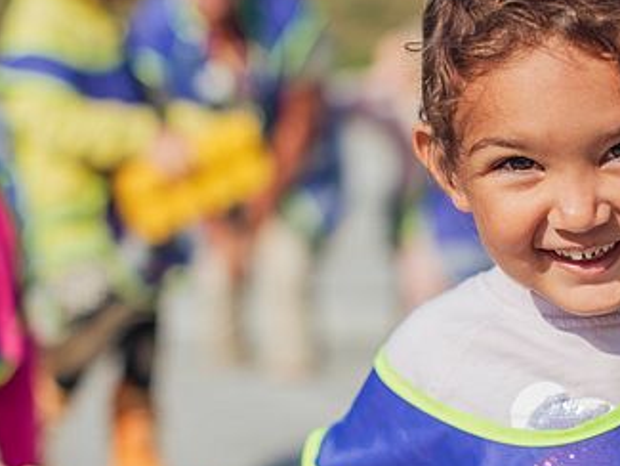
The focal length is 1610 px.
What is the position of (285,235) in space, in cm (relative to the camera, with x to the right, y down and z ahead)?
(-10, 1, 635)

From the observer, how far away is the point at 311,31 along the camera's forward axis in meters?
5.56

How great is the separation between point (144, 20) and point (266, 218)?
1.16m

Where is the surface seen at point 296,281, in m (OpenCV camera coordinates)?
(-0.05, 0.19, 6.32)

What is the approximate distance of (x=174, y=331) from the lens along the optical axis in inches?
286

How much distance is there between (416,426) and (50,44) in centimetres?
270

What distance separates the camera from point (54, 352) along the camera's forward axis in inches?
169

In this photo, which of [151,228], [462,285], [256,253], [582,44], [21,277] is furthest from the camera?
[256,253]

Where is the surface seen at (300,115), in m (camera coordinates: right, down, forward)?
(-0.03, -0.42, 5.78)

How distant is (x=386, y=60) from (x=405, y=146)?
0.63 m

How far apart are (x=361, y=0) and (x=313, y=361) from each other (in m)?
12.0

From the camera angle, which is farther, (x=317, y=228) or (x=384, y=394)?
(x=317, y=228)

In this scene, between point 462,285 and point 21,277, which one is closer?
point 462,285

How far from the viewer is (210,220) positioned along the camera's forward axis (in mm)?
6490

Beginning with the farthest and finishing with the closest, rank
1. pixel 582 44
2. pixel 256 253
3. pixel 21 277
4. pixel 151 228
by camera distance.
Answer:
pixel 256 253
pixel 151 228
pixel 21 277
pixel 582 44

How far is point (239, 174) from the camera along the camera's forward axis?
4.90m

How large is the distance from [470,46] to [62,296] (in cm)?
283

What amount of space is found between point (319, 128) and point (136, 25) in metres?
0.83

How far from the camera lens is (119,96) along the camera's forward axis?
431 centimetres

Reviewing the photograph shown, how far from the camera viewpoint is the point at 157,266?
438cm

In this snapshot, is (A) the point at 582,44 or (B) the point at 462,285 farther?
(B) the point at 462,285

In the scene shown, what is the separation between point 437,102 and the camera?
1.62 metres

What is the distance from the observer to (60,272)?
4.26m
